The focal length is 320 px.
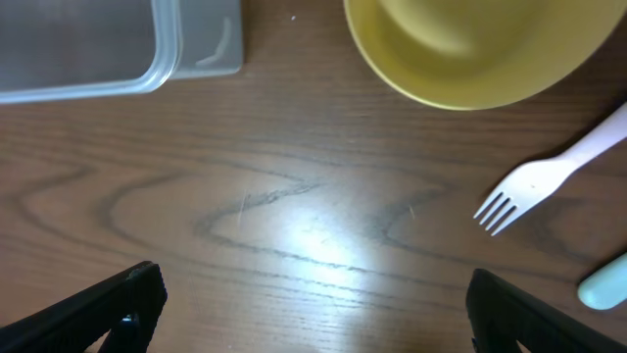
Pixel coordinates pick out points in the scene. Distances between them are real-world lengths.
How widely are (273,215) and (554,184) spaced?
18.4cm

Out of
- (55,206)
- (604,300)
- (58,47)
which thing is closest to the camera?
(604,300)

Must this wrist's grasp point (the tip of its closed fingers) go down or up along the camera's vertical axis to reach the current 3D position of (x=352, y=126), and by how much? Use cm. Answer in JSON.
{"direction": "up", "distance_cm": 6.7}

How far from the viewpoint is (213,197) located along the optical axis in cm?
24.8

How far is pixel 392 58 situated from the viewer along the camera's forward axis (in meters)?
0.185

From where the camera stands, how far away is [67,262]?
11.87 inches

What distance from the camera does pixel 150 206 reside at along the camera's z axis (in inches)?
10.34

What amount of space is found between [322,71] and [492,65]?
99mm

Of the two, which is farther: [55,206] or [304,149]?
[55,206]

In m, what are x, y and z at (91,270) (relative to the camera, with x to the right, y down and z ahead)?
(-0.207, 0.090, 0.297)

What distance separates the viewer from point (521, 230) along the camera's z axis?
0.672ft

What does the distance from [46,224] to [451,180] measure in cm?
35.2

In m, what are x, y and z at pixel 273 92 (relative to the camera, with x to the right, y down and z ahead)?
(-0.025, -0.056, 0.216)

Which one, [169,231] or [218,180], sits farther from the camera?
[169,231]

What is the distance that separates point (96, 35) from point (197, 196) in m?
0.139

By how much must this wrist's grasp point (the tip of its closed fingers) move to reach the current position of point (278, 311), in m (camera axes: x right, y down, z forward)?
(-0.026, 0.078, 0.169)

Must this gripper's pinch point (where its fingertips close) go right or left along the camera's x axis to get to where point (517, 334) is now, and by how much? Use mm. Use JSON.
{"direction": "right", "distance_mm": 48}

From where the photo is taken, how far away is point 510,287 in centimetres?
7.9

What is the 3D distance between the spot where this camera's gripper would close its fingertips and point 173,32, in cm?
10.7

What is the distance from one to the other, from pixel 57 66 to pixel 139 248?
0.160 meters

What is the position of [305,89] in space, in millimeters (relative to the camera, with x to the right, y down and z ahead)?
(-4, -57, 211)

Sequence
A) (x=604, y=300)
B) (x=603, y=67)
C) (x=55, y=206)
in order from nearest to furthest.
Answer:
1. (x=603, y=67)
2. (x=604, y=300)
3. (x=55, y=206)

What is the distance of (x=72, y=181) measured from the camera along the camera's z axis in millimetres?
274

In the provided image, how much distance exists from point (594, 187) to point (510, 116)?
6.6 cm

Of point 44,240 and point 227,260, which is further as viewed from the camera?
point 44,240

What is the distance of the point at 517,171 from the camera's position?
0.193m

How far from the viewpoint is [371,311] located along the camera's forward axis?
24.5 cm
